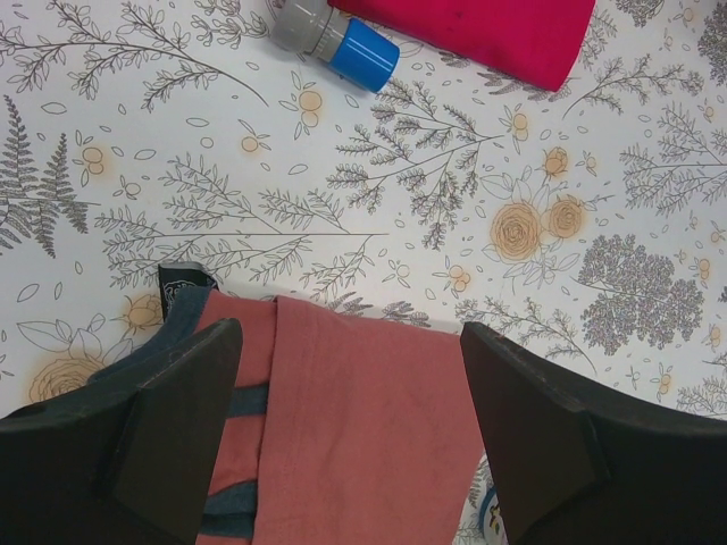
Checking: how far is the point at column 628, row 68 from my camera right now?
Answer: The camera is 12 inches from the point at column 628, row 68.
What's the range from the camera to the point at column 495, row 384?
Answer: It's 5 inches away.
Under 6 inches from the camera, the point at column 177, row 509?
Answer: yes
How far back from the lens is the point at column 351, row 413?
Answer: Looks like 10 inches.
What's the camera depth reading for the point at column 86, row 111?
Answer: About 9 inches from the camera.
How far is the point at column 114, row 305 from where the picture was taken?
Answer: Roughly 9 inches.
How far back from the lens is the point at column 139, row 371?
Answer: Approximately 4 inches.
